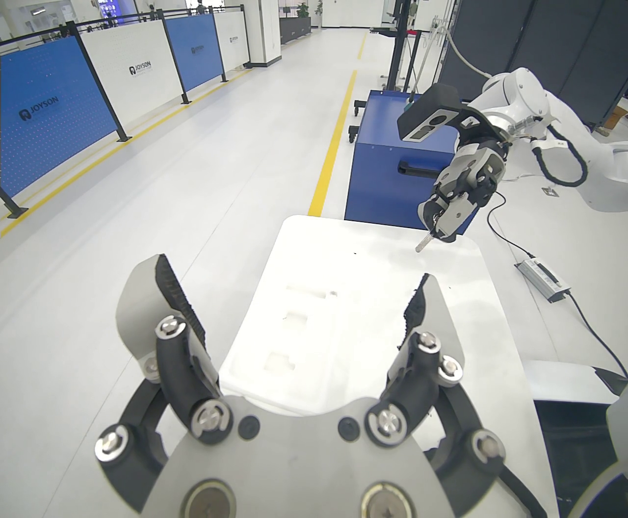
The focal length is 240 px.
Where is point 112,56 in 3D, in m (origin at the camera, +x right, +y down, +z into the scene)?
(-2.162, -2.388, 2.430)

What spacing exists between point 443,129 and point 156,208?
1937 mm

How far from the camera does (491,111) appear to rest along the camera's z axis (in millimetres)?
290

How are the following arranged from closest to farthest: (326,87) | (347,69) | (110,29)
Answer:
(110,29), (326,87), (347,69)

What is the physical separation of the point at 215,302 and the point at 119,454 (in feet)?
4.197

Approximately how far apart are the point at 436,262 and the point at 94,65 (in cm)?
378.0

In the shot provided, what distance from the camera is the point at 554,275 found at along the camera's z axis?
1.267 meters

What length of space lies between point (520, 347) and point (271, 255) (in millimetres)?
1311

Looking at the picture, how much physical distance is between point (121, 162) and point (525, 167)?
4.144 meters

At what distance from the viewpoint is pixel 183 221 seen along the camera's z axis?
67.16 inches

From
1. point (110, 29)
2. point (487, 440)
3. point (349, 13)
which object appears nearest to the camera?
point (487, 440)

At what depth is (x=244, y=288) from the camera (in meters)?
1.323

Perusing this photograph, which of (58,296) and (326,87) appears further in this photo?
(326,87)

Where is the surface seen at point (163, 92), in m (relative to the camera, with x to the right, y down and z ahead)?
(-1.964, -2.456, 3.202)

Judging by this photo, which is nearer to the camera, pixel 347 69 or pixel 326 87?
pixel 326 87

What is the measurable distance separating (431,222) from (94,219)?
2.316 metres

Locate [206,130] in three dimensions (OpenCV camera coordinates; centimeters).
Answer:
(-115.8, -164.8, 283.4)

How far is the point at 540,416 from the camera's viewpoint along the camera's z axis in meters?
0.644

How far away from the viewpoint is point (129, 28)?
2.509m

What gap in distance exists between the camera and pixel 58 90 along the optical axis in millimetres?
2037

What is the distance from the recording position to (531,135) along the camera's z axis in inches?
12.17

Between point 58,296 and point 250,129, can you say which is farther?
point 250,129

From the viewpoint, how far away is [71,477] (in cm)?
74.8
